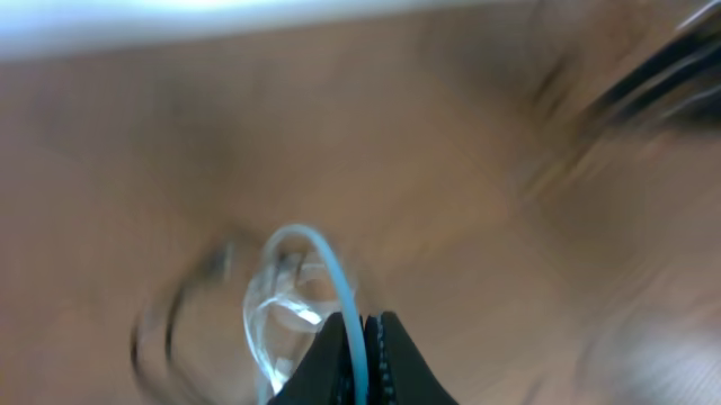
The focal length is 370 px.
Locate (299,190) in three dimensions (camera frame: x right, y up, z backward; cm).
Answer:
(-5.8, 1.1, -33.4)

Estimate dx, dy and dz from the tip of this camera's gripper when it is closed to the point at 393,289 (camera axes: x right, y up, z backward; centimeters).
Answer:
(3.0, -4.8, -24.8)

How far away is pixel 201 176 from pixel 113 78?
0.110m

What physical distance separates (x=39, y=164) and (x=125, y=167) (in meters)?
0.059

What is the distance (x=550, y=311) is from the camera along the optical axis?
38.7 cm

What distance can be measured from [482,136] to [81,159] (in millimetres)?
374

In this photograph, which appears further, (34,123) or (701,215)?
(701,215)

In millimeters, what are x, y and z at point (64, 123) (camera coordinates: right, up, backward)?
(-239, 64, -290)

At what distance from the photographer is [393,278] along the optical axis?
1.132ft

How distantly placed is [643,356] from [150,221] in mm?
530

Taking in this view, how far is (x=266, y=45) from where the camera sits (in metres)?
0.348

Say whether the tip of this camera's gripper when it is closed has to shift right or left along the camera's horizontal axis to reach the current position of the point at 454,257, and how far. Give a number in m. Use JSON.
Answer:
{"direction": "right", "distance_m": 0.092}

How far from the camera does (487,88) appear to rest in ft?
1.355

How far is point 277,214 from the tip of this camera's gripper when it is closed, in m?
0.243

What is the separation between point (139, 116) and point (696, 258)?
2.126 feet

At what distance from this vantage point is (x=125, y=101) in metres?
0.306

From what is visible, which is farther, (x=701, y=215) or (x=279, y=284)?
(x=701, y=215)

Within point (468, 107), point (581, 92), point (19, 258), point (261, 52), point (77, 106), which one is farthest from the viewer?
point (581, 92)

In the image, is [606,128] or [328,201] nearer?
[328,201]

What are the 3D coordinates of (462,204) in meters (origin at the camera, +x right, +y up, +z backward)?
(0.103, -0.001, -0.379)

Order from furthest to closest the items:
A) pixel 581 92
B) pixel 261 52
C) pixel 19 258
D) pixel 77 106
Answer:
pixel 581 92 > pixel 261 52 > pixel 77 106 > pixel 19 258

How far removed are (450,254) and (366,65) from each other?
0.210 meters

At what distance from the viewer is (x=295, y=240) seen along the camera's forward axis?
326mm

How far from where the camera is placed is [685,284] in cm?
44.7

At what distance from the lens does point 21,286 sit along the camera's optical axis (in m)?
0.266

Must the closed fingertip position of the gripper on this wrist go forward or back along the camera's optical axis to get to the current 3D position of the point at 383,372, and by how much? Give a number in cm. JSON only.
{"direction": "back", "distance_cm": 1.9}

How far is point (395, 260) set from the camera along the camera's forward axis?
34.8cm
